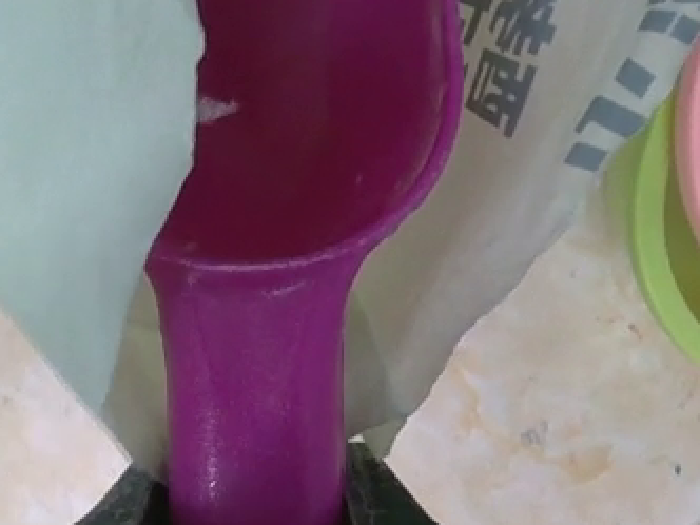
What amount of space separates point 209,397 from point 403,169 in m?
0.035

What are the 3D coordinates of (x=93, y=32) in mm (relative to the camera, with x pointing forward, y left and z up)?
(89, 25, 22)

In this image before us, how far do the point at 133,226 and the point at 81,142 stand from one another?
0.43 inches

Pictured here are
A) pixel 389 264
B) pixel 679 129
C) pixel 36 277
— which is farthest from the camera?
pixel 679 129

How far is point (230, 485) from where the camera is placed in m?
0.105

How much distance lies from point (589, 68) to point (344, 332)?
4.2 cm

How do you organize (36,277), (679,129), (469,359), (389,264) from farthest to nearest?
(469,359) → (679,129) → (389,264) → (36,277)

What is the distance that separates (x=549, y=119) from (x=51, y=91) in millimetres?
57

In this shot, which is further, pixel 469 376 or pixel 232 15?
pixel 469 376

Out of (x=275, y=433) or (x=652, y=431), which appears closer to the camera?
(x=275, y=433)

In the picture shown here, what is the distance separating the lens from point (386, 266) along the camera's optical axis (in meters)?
0.117

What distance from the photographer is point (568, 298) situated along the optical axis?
1.131 ft

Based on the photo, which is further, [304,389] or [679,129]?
[679,129]

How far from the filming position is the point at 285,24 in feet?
0.342

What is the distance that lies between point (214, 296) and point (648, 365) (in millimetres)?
284

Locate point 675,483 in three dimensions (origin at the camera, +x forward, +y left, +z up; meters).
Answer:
(0.367, -0.130, -0.089)

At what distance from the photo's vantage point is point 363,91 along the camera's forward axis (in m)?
0.107

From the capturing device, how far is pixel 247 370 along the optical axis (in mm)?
106

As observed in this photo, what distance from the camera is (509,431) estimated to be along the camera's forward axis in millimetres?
351

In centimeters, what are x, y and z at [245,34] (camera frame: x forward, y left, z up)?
(10.3, 1.2, 2.5)

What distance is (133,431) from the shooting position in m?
0.111

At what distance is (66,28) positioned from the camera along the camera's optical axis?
0.088 m

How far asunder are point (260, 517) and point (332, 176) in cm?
4.1
